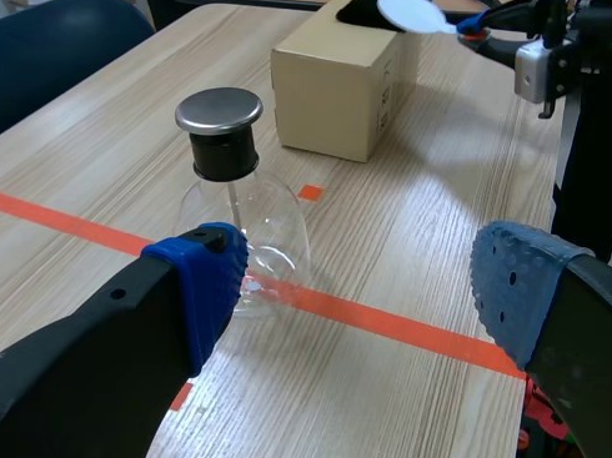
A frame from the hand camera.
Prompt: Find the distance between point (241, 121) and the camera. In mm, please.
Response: I'd estimate 266 millimetres.

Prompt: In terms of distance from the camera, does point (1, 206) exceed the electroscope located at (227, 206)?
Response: yes

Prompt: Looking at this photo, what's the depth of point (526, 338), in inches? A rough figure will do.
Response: 4 inches.

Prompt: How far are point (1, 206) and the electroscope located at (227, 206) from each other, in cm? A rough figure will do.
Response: Best guess: 29 centimetres.

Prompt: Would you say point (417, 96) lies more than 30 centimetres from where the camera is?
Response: yes

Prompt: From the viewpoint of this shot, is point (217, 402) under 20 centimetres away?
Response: no

